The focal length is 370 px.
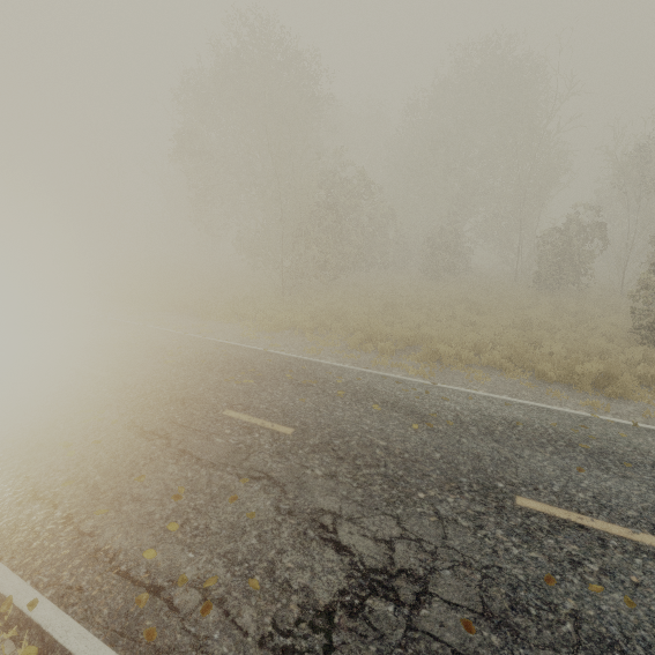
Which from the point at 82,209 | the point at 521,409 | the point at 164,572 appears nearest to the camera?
the point at 164,572

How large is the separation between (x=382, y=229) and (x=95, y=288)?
58.9ft

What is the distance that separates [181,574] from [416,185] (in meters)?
32.1

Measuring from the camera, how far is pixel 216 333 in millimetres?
12948

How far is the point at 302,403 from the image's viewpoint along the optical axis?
7.51 m

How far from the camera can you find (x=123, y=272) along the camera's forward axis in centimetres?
2455

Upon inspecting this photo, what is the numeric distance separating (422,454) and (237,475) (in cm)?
287

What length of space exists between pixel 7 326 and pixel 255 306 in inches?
336

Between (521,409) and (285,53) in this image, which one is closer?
(521,409)

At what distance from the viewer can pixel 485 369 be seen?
10.4 metres

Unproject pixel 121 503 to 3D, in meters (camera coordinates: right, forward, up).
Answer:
(-2.68, 4.85, -2.28)

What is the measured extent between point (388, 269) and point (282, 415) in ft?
80.9

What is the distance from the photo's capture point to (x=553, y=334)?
45.3 feet

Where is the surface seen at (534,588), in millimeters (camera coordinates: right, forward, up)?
(2099, 3847, -2649)

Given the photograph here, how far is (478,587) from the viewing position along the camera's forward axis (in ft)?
12.6

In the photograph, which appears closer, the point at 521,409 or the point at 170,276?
the point at 521,409

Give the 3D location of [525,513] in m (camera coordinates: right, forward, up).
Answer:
(2.52, 4.81, -2.37)

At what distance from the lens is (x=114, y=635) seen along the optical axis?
340cm

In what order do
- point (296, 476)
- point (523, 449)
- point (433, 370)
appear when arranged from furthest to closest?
point (433, 370) > point (523, 449) > point (296, 476)

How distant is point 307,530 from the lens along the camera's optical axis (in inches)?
176

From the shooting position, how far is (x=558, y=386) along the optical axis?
9364mm

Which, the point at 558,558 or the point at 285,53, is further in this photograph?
the point at 285,53

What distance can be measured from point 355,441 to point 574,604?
10.8 ft
